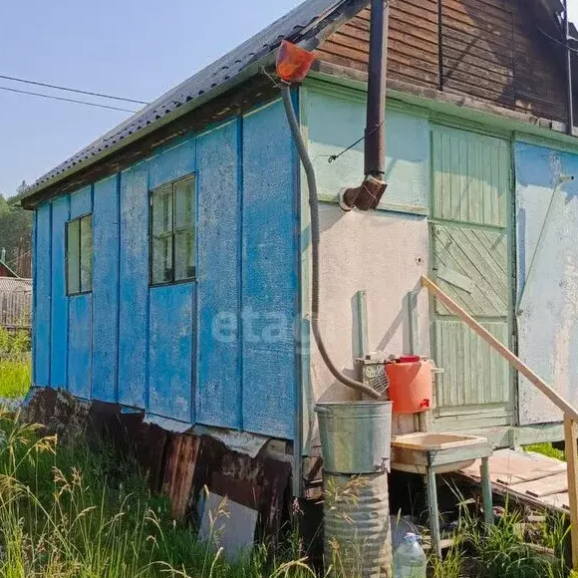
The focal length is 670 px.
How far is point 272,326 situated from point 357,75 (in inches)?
78.1

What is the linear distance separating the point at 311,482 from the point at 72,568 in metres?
1.80

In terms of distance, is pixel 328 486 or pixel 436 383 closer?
pixel 328 486

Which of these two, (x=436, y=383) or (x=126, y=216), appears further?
(x=126, y=216)

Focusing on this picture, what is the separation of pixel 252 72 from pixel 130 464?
160 inches

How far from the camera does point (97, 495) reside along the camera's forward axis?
238 inches

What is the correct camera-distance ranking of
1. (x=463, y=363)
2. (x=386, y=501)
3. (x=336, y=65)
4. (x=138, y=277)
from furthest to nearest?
(x=138, y=277) > (x=463, y=363) > (x=336, y=65) > (x=386, y=501)

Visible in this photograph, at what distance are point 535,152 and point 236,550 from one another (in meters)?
4.66

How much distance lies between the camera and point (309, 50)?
15.9ft

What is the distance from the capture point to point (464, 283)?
6.01m

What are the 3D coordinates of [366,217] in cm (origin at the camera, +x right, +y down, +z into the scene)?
(59, -55, 526)

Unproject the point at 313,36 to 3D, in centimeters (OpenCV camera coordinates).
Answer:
(17, -176, 483)

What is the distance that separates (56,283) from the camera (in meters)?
9.35

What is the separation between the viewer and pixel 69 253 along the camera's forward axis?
9048mm

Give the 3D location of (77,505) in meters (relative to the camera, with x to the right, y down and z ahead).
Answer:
(-1.61, 1.65, 5.01)

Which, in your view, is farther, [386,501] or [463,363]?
[463,363]

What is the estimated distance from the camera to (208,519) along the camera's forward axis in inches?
209

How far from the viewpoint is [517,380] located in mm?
6363

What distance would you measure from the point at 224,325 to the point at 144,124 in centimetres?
214

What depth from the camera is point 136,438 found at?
22.5 feet

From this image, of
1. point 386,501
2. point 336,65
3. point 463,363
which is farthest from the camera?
point 463,363

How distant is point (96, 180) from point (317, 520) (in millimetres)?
5183

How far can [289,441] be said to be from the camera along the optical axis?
4922 mm
